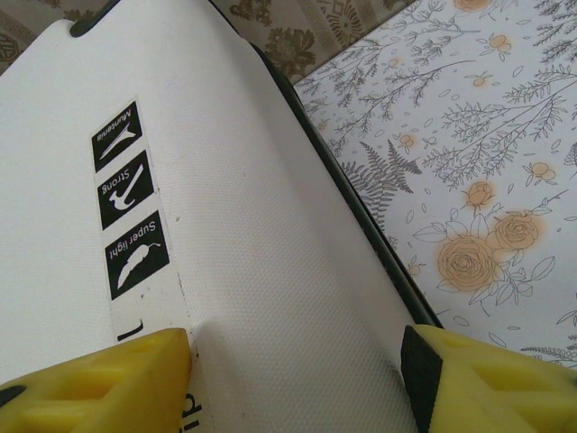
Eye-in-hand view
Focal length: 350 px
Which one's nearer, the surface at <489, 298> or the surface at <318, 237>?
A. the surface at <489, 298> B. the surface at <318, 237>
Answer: B. the surface at <318, 237>
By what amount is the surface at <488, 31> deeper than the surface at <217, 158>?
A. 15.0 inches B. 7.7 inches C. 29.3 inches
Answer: B. 7.7 inches
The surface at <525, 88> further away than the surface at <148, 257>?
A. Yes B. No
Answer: A. Yes
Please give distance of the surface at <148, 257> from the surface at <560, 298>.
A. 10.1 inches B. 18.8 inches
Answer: A. 10.1 inches
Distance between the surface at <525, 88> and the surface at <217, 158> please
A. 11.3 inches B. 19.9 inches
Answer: A. 11.3 inches
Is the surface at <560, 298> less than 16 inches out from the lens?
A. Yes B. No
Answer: A. Yes
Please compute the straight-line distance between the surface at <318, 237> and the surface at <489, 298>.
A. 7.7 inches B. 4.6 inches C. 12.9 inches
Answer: A. 7.7 inches
